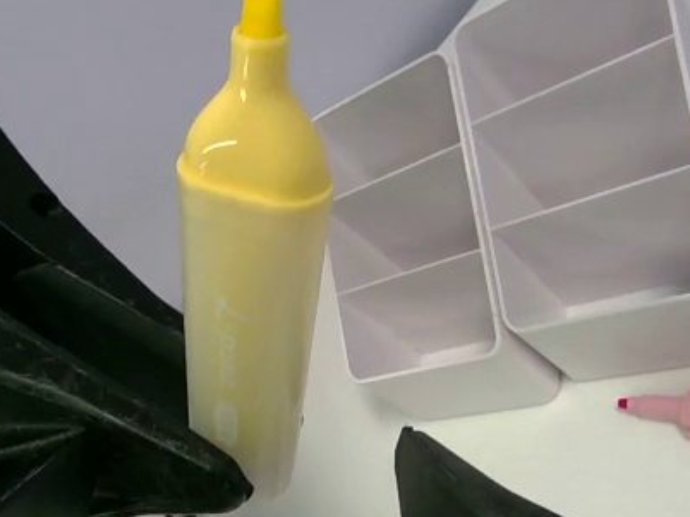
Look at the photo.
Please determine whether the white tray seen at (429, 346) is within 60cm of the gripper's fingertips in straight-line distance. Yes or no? yes
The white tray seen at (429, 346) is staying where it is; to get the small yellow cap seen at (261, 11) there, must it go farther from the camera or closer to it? farther
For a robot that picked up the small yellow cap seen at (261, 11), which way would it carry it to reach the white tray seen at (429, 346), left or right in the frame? right
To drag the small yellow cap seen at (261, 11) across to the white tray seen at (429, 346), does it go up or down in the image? down
